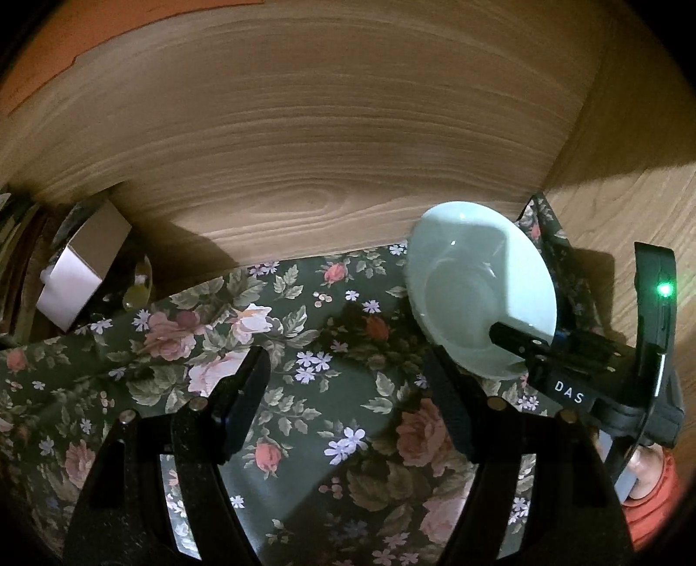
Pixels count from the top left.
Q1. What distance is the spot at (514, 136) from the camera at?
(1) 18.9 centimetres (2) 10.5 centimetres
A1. (1) 18.9 centimetres

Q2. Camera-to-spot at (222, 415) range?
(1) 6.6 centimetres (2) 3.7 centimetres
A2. (1) 6.6 centimetres

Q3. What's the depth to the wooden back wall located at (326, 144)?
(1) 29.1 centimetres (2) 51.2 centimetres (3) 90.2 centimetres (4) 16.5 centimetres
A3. (4) 16.5 centimetres

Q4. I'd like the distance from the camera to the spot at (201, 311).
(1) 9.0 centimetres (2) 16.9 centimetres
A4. (2) 16.9 centimetres

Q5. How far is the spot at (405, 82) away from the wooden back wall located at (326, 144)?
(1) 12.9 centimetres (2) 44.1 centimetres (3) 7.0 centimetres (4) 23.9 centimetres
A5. (3) 7.0 centimetres

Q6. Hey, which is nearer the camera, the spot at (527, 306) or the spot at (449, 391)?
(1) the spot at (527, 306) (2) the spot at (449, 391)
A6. (2) the spot at (449, 391)

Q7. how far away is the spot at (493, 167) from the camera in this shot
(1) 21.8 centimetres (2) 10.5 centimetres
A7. (1) 21.8 centimetres

